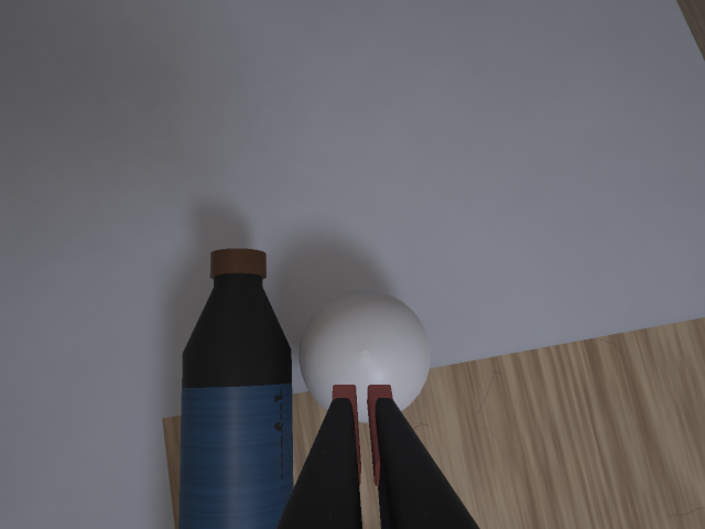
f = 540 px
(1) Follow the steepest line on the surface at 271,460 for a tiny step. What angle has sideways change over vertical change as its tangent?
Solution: 43°
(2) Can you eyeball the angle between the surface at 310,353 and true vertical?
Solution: 36°
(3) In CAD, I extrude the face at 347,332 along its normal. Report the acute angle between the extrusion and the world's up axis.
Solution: 23°
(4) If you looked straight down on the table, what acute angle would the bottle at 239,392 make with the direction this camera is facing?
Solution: 2°
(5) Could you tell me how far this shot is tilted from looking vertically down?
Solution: 10°
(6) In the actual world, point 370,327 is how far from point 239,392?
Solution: 7 cm
